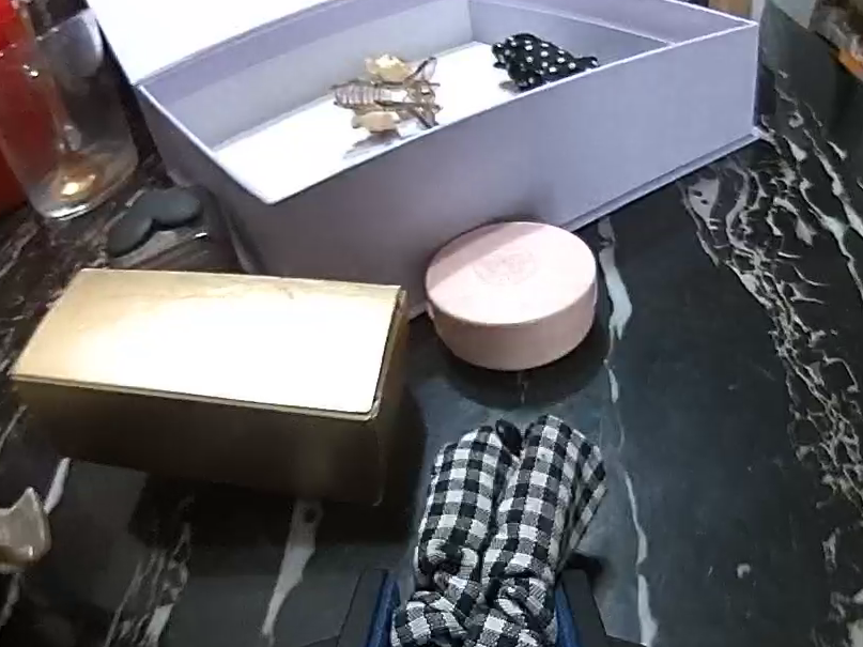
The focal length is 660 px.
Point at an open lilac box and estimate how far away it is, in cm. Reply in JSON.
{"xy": [487, 186], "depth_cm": 19.8}
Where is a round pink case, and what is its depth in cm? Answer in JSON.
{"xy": [512, 305], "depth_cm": 17.6}
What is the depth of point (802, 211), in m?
0.227
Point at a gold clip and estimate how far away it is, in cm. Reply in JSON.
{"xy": [385, 96], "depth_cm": 28.3}
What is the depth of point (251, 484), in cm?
16.4
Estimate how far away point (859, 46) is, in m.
1.503
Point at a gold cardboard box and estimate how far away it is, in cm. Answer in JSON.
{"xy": [209, 357], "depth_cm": 14.6}
